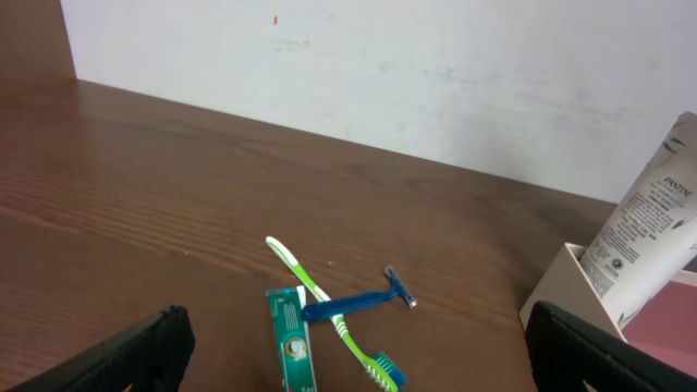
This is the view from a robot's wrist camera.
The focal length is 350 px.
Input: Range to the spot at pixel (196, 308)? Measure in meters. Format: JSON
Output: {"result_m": 0.282}
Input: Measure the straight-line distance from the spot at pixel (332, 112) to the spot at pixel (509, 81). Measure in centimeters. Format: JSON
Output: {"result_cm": 28.1}
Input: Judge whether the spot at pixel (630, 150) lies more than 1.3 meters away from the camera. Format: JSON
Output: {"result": false}
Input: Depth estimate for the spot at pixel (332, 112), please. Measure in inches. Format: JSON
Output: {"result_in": 23.6}
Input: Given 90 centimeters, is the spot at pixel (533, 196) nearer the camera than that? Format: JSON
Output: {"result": true}
